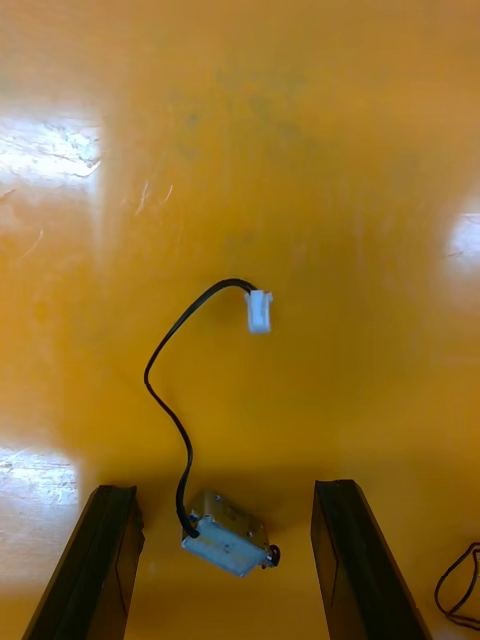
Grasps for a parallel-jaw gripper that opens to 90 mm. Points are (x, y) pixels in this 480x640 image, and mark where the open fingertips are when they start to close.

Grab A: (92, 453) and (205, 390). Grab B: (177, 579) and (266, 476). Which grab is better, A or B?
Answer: B

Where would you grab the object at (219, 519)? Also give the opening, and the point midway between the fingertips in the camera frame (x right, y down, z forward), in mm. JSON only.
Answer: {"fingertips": [[183, 575], [272, 486]], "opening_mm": 36, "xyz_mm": [-1, 59, 104]}

